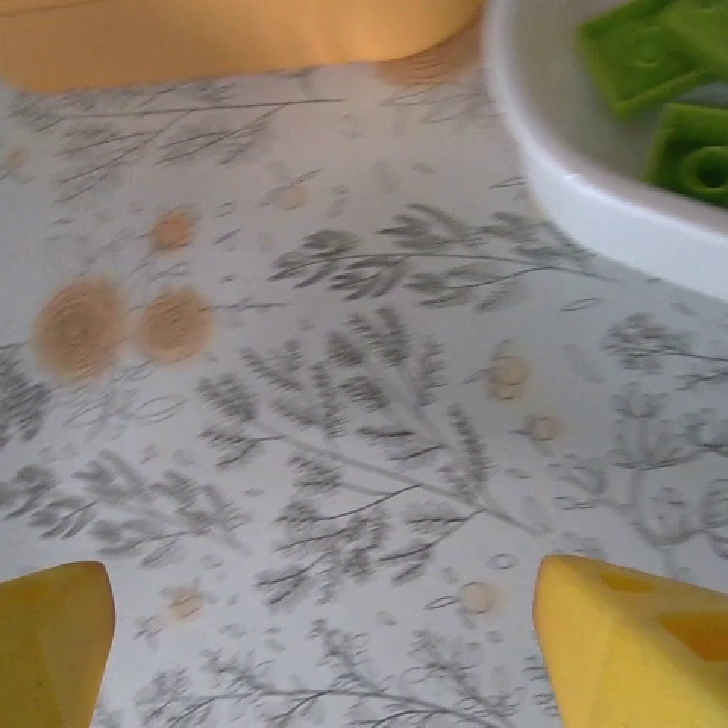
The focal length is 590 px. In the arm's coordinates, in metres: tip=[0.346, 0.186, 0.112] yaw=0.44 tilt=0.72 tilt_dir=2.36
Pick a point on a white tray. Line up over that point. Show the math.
White tray: at (586, 169)
Going straight down, the gripper lands at: (410, 545)
Gap right in the picture: about 0.052 m
Gap up in the picture: about 0.082 m
Picture right, in the arm's axes = (cos(yaw), sin(yaw)) = (cos(0.44), sin(0.44)) = (0.905, 0.426)
Picture up, in the arm's axes = (-sin(yaw), cos(yaw)) = (-0.426, 0.905)
Move = gap right * picture right + gap up * picture up = 0.052 * (0.905, 0.426) + 0.082 * (-0.426, 0.905) = (0.012, 0.096) m
New position = tip + move = (0.346, 0.186) + (0.012, 0.096) = (0.358, 0.282) m
Distance to move = sqrt(0.012^2 + 0.096^2) = 0.097 m
Lined up to begin with (within 0.02 m)? 0.097 >= 0.02, so no
